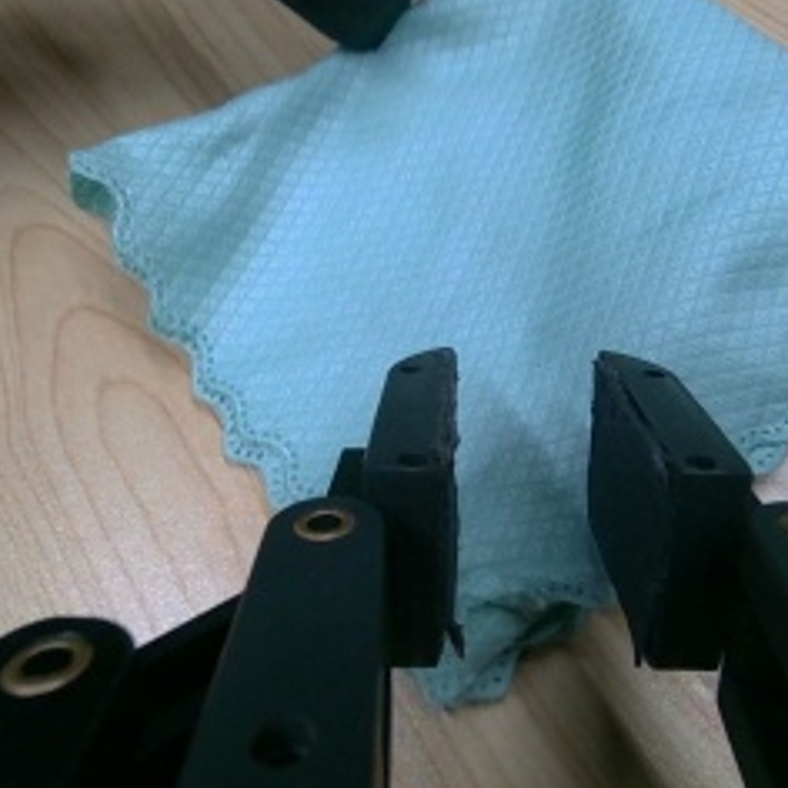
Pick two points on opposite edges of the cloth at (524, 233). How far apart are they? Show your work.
True size ≈ 11.6 cm
Edges: (242, 462), (766, 37)
Size in the image = √((766 - 242)² + (462 - 37)²) = 675 px
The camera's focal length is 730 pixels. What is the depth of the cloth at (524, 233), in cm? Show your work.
Depth = focal length · true size / size in the image = 730 · 11.6 / 675 = 12.5 cm
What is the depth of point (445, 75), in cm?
14.5
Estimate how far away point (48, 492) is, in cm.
12.4
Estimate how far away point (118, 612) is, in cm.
11.2
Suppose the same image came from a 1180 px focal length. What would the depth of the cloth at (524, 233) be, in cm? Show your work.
Depth = focal length · true size / size in the image = 1180 · 11.6 / 675 = 20.3 cm
